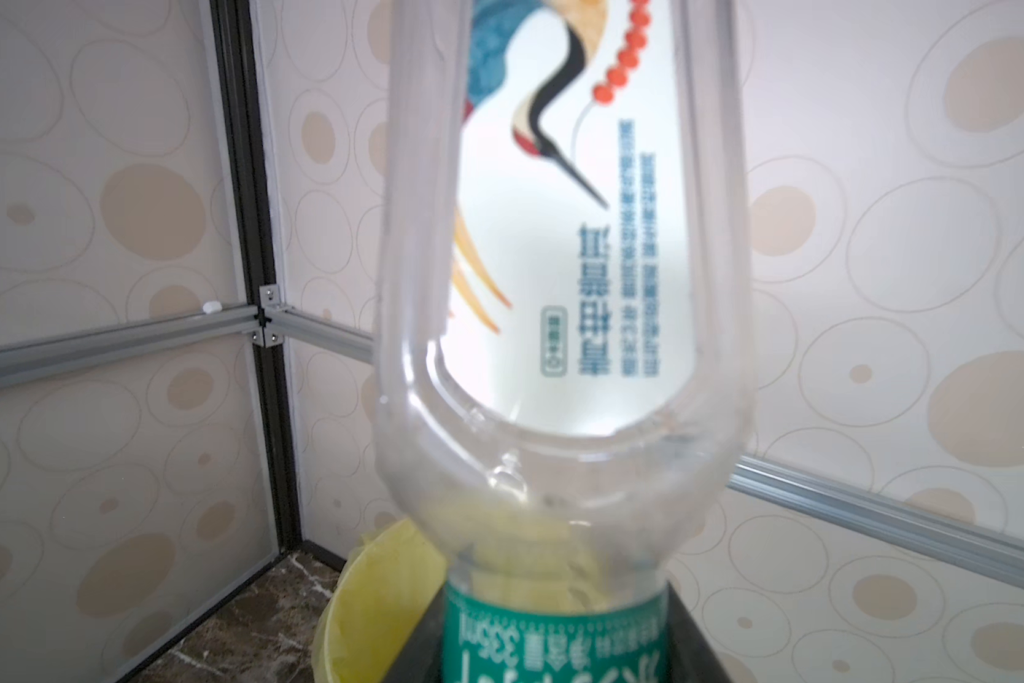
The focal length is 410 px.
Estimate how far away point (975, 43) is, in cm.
30.5
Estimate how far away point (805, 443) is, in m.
0.435
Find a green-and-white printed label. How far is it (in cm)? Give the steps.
Position in the image: (538, 674)
Opposite edges: (443, 660), (666, 668)
Size in the image = √((666 − 443)² + (668 − 660)²) = 223 px
Physical size ≈ 3.5 cm
Distance = focal length × physical size ÷ size in the image = 410 × 3.5 ÷ 223 = 6.4 cm
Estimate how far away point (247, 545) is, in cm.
73.2
